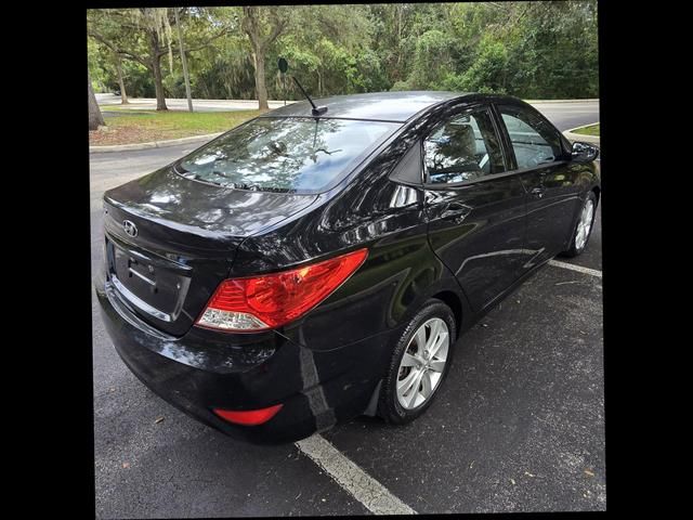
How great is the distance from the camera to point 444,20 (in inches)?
1061

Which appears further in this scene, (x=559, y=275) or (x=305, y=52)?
(x=305, y=52)

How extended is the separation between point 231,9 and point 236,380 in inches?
860

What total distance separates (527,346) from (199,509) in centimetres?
216

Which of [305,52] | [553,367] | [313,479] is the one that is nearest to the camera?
[313,479]

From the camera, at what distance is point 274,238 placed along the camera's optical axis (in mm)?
1655

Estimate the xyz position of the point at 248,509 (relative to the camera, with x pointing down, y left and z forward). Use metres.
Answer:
(1.04, 0.41, 1.89)

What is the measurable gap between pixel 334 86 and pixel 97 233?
1155 inches

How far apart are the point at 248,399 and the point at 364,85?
32.2 meters

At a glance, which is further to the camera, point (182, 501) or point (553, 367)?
point (553, 367)

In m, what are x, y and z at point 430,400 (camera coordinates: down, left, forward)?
(0.74, -0.44, 2.41)

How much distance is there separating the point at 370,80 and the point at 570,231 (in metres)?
29.5

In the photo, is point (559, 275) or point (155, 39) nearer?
point (559, 275)

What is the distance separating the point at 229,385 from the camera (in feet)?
5.43

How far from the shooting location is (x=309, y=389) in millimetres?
1770

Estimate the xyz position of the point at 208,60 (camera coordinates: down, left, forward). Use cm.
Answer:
(-1060, 732, 2417)

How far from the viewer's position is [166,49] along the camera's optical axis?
22.8 m

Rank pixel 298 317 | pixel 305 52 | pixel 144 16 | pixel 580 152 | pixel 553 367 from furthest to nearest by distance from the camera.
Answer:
pixel 305 52 → pixel 144 16 → pixel 580 152 → pixel 553 367 → pixel 298 317

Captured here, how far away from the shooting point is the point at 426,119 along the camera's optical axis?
93.4 inches

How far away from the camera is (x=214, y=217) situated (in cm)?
181

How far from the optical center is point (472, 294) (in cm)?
257

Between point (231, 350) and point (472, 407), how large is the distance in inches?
55.4

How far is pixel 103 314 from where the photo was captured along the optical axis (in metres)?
2.23
